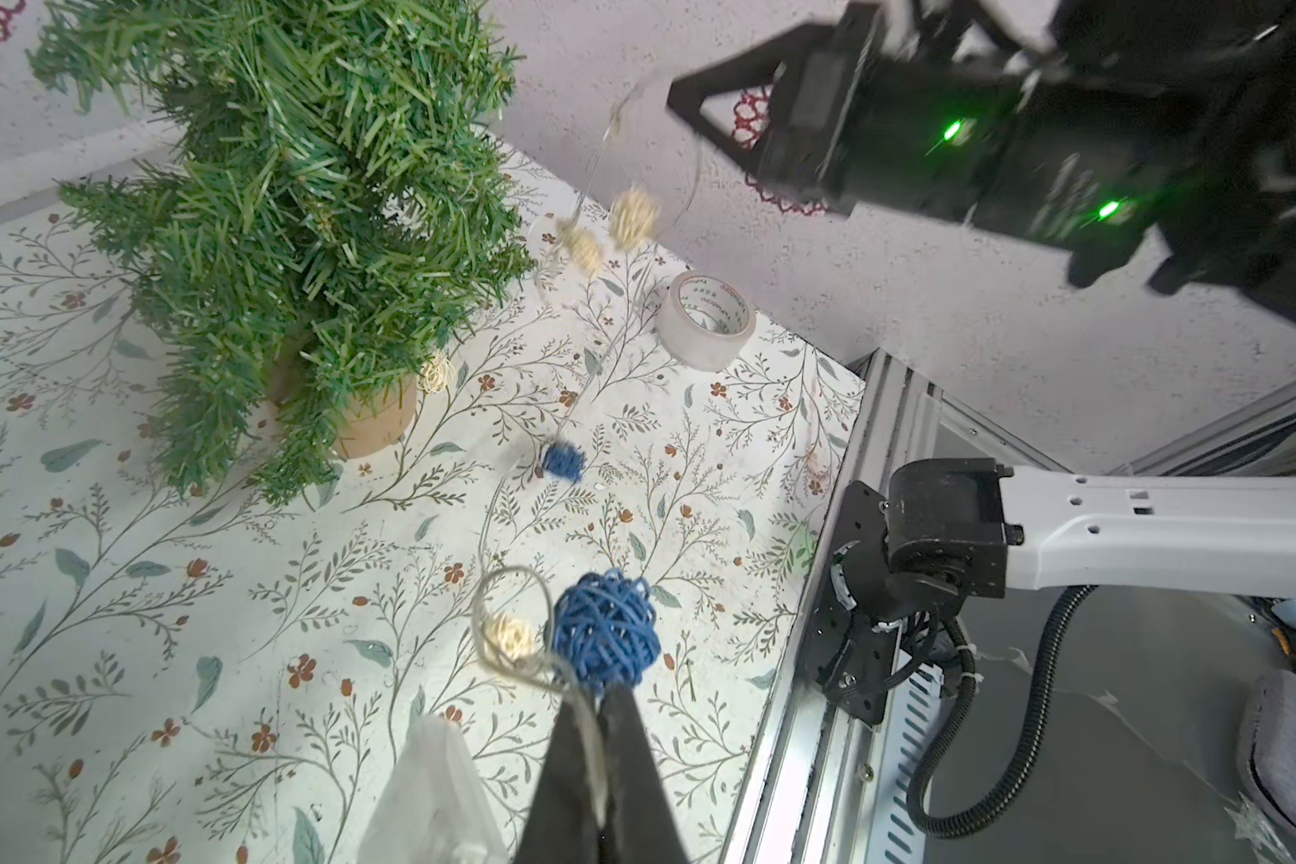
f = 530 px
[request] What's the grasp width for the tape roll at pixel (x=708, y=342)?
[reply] 3.7 inches
